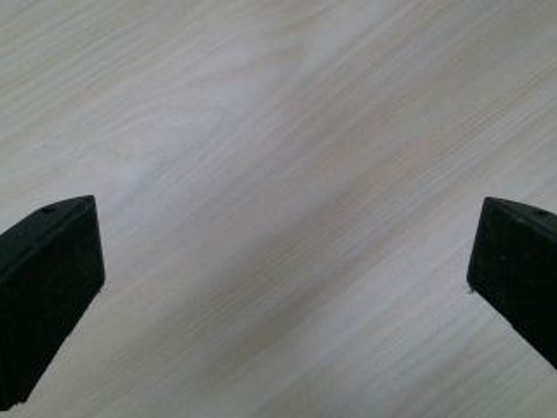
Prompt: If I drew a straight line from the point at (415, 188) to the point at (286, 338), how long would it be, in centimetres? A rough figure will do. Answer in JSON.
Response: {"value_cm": 10}

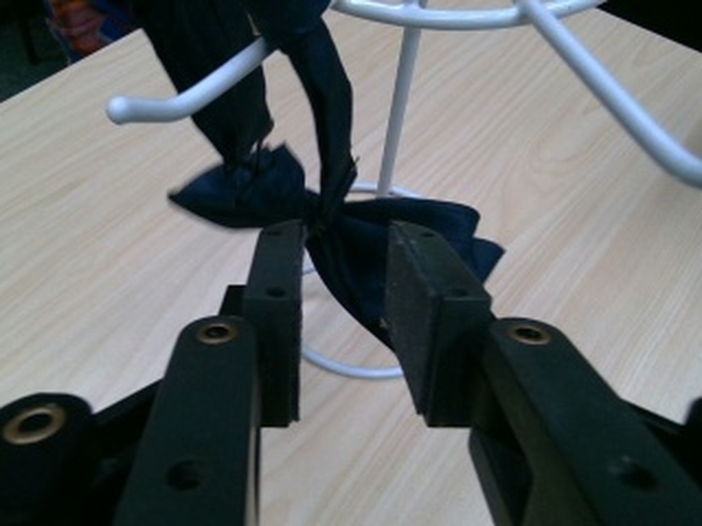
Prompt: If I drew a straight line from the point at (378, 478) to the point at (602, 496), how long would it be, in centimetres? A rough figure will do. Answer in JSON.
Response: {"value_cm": 21}

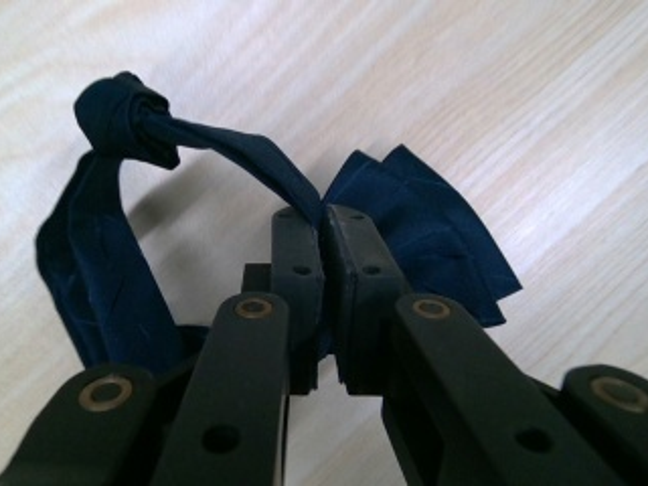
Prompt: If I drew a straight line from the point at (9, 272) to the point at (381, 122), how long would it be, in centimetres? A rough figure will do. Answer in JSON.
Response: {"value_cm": 13}

